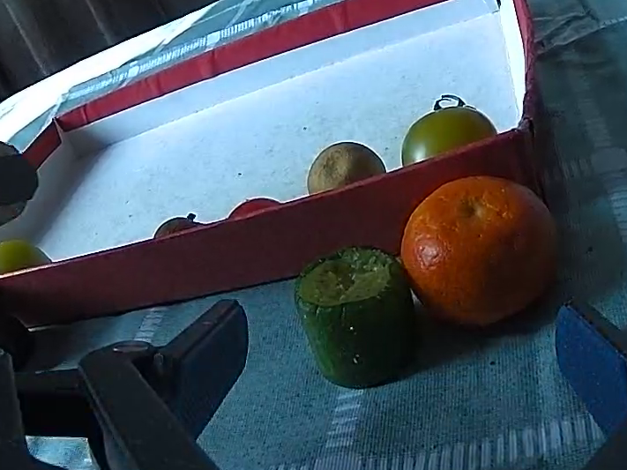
Question: Is the width of the cucumber stub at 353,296 greater than 15mm?
A) Yes
B) No
Answer: A

Question: If the robot picked up the cucumber stub, which horizontal direction would it need to carry it to reach the green tomato at 14,252?
A) right
B) left
Answer: B

Question: in the image, relative to the brown round fruit at 343,160, is the green tomato at 14,252 left or right?
A) left
B) right
Answer: A

Question: Does the cucumber stub lie farther from the camera than the green tomato at 14,252, or closer to it?
A) closer
B) farther
Answer: A

Question: Regarding the picture, is the brown round fruit at 343,160 down or up from the green tomato at 14,252?
A) up
B) down
Answer: A

Question: is the brown round fruit at 343,160 down or up from the cucumber stub in the frame
A) up
B) down
Answer: A

